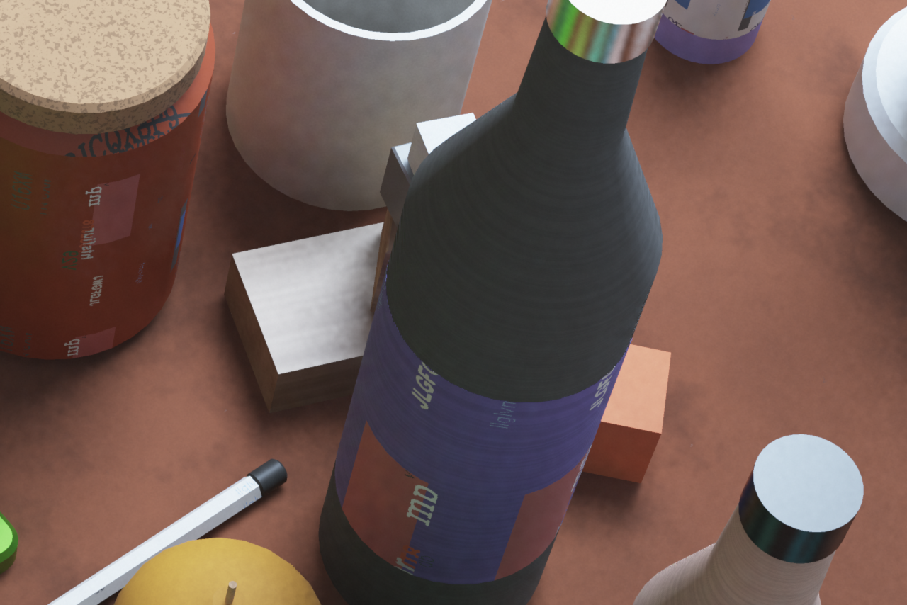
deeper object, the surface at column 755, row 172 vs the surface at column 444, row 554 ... the surface at column 755, row 172
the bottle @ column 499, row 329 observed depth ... 1013 millimetres
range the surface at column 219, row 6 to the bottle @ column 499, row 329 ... 320 millimetres
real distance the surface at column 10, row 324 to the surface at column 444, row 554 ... 171 millimetres
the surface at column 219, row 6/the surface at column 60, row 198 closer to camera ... the surface at column 60, row 198
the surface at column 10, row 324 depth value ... 1179 millimetres
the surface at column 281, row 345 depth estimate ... 1189 millimetres
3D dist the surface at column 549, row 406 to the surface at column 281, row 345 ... 166 millimetres
